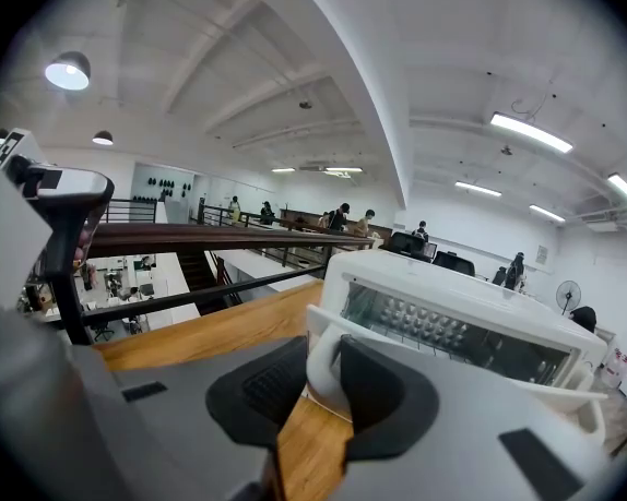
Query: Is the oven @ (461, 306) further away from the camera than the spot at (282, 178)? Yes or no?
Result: No
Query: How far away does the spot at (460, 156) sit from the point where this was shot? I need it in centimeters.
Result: ~264.9 cm
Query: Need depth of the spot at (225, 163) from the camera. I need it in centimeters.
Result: ~524.9 cm
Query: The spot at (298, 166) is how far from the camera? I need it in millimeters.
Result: ~5353 mm
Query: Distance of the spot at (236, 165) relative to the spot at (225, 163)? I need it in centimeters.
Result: ~42.0 cm
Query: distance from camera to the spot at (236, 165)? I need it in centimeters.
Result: ~554.7 cm
